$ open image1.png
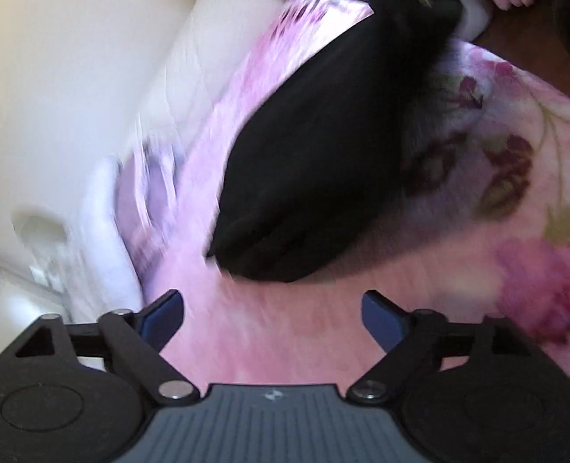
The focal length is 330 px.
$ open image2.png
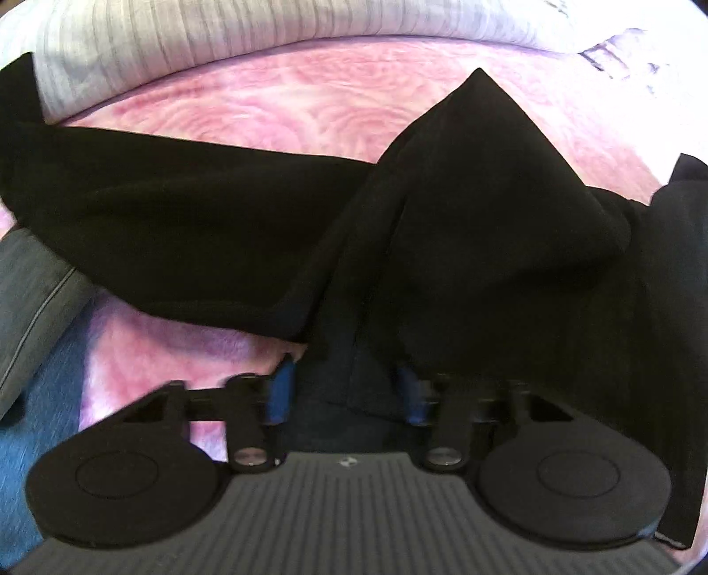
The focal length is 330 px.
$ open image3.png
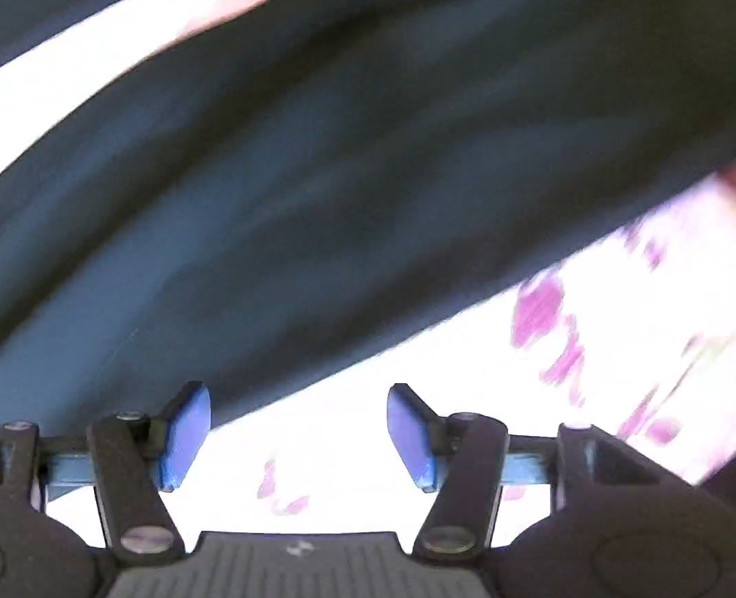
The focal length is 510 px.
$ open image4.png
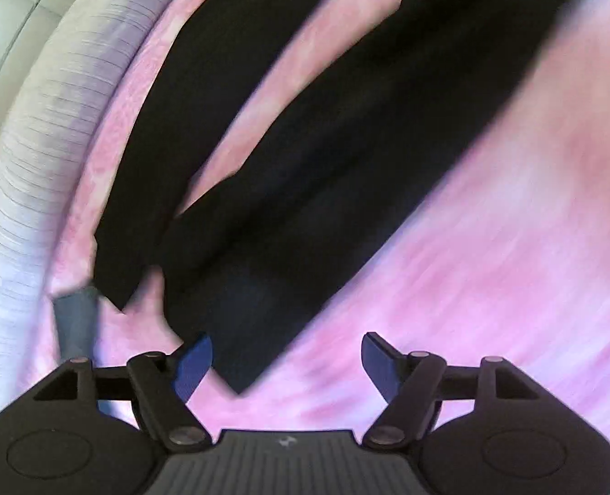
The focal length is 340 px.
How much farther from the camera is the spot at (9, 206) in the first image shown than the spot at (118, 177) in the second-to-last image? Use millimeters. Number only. 1089
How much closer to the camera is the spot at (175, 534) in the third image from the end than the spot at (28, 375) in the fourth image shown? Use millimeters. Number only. 417
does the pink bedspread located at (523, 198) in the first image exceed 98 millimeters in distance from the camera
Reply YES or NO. YES
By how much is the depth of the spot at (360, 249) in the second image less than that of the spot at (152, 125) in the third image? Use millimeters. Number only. 79
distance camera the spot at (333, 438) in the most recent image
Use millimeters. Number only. 59
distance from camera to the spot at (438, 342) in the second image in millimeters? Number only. 159
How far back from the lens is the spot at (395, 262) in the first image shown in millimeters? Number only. 204
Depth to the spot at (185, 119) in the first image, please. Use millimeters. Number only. 1075
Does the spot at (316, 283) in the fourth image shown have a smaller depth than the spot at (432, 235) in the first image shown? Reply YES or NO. NO
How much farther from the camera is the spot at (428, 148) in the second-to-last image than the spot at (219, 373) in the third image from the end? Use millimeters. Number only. 45
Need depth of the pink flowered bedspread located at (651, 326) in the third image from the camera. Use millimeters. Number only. 186
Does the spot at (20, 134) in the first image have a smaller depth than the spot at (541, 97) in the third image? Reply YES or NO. NO
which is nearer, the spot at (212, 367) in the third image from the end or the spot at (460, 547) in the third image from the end spot at (460, 547) in the third image from the end
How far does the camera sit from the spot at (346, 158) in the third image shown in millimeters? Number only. 219
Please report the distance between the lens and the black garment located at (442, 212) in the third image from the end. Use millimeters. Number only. 155
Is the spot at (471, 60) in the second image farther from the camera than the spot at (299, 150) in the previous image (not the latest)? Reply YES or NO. YES
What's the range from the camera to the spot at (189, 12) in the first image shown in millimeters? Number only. 1014
